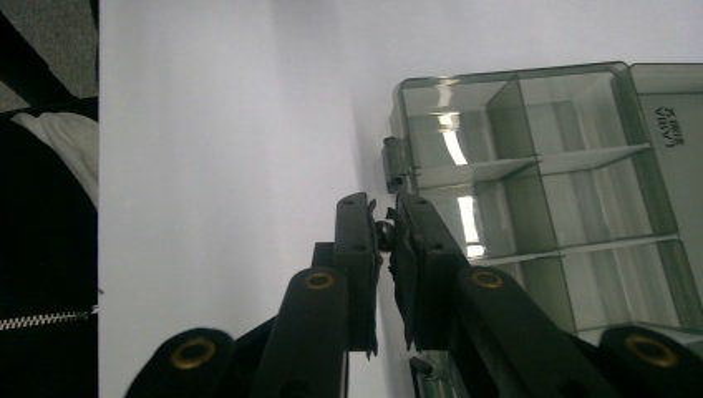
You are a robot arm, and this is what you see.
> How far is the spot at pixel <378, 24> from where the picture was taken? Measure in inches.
9.4
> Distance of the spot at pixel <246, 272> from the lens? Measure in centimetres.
20.3
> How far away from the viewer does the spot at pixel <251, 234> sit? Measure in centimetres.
20.7
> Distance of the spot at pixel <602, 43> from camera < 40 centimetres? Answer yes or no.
yes
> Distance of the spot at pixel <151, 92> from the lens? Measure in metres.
0.219
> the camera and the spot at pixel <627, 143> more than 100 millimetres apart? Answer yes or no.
yes
